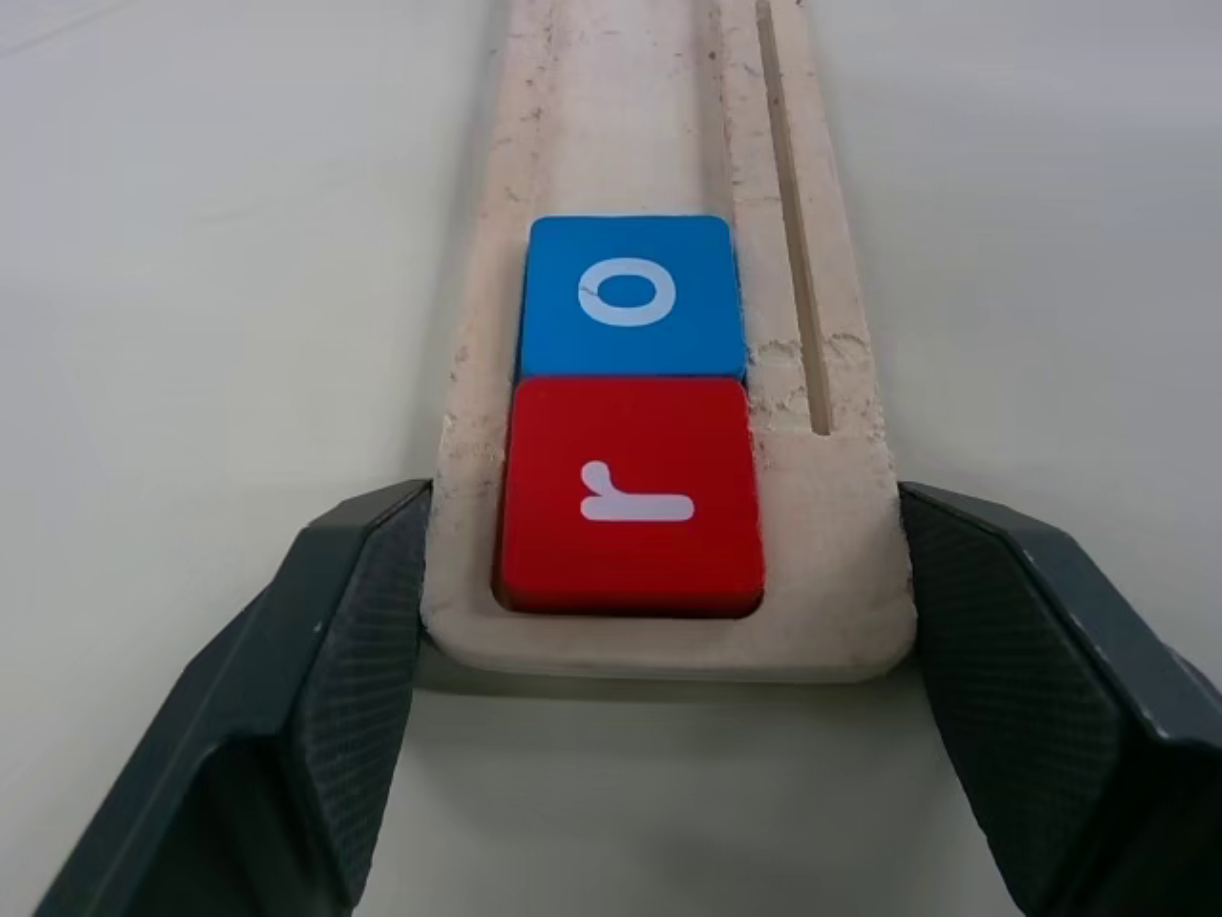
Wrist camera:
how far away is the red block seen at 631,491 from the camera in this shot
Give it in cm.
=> It's 9.1 cm away.
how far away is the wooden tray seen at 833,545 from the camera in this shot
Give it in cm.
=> It's 9.3 cm away.
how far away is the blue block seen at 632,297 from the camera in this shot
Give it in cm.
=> It's 10.7 cm away.
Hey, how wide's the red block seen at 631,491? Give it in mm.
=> Close to 30 mm.
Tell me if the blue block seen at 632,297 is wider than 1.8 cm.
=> Yes.
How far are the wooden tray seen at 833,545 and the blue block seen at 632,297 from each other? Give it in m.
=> Estimated: 0.044 m.
